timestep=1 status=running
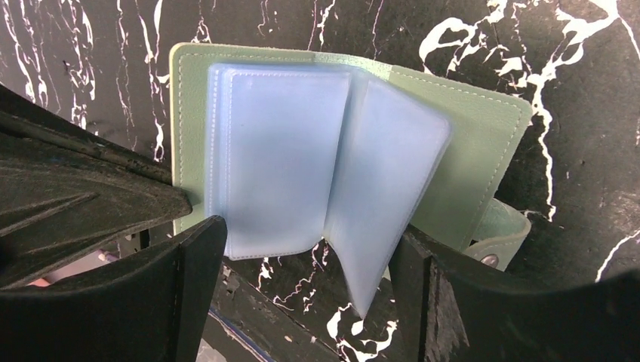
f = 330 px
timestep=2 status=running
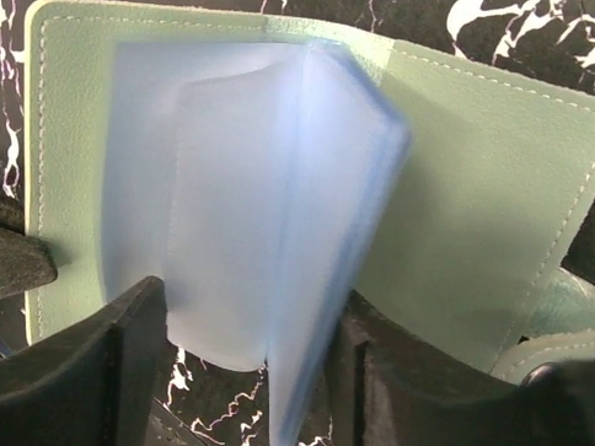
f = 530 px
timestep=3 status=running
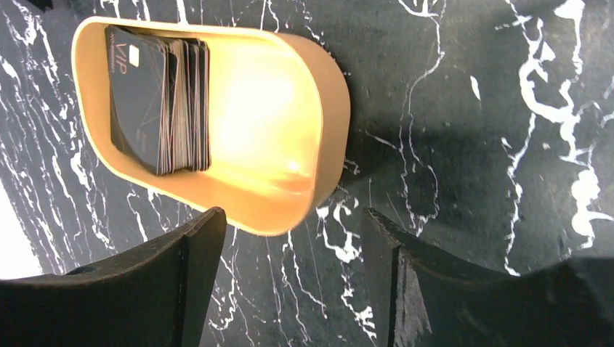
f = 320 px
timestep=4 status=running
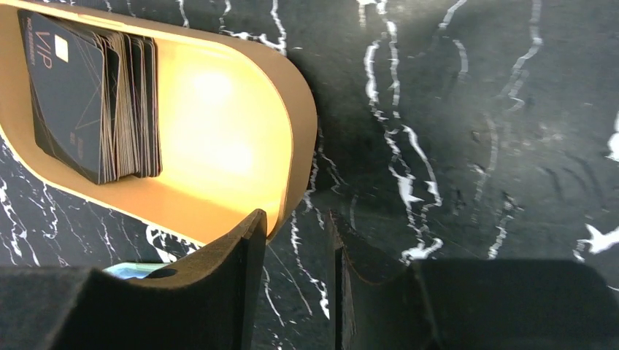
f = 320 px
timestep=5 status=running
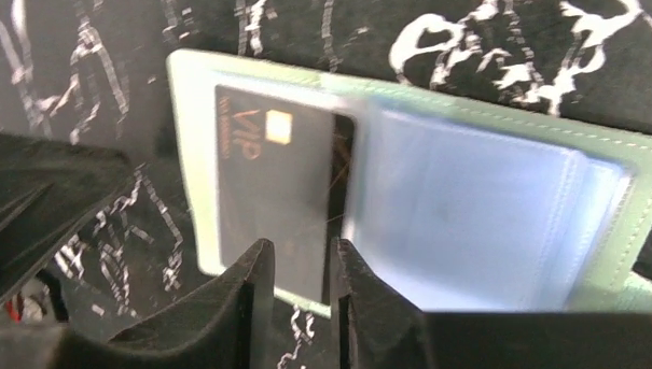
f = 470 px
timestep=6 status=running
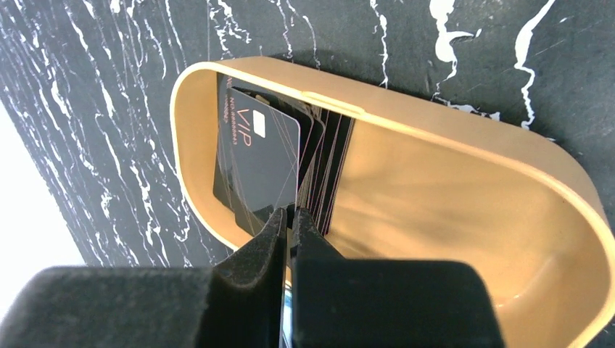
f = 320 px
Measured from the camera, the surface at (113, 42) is 25.2 cm away.
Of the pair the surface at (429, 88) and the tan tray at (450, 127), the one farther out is the surface at (429, 88).
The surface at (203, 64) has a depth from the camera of 13.9 cm.
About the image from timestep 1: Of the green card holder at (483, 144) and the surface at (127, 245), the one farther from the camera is the surface at (127, 245).
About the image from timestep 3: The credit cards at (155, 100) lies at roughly 19.5 cm from the camera.
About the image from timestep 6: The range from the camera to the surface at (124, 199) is 37.0 cm.
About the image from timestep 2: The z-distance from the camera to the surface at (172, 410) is 24.9 cm.
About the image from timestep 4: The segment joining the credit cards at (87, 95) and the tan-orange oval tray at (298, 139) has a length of 11.4 cm.
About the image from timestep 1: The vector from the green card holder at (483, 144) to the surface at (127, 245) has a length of 38.7 cm.
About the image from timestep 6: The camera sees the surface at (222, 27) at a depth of 17.9 cm.
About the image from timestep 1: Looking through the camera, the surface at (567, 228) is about 12.8 cm away.
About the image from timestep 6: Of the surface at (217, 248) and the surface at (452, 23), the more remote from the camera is the surface at (217, 248).
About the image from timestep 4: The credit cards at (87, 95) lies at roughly 15.9 cm from the camera.
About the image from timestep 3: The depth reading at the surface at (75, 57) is 19.8 cm.
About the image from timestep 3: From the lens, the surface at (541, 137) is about 13.1 cm away.
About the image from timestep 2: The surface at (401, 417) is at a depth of 6.2 cm.
